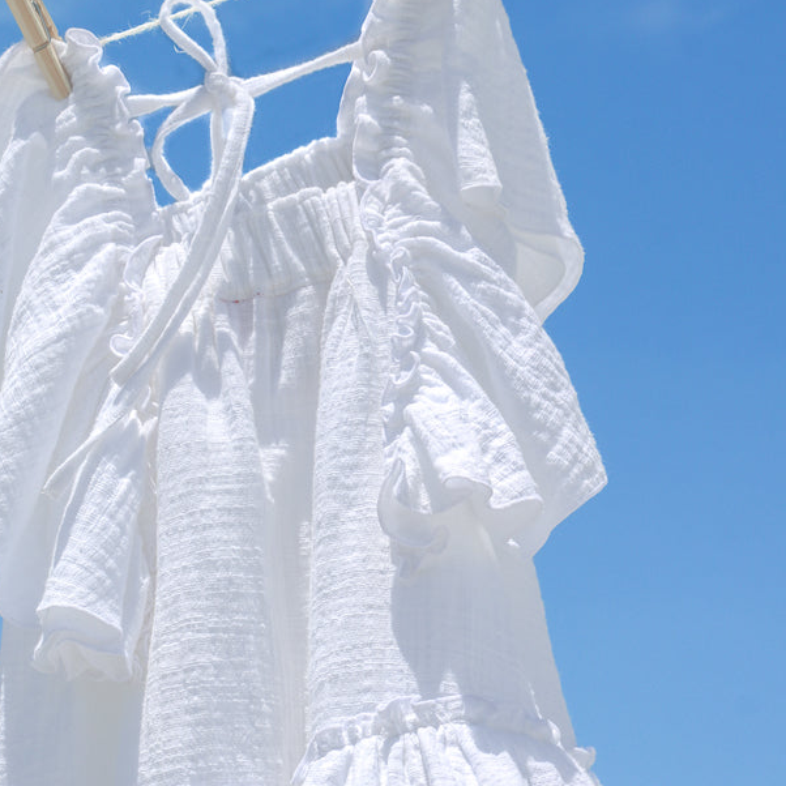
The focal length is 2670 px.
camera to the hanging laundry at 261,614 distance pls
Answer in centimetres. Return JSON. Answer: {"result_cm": 126}
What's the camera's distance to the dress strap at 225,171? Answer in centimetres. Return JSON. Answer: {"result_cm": 130}
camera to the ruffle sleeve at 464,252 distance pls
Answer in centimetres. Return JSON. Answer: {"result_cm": 126}
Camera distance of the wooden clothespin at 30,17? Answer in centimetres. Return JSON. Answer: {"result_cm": 136}
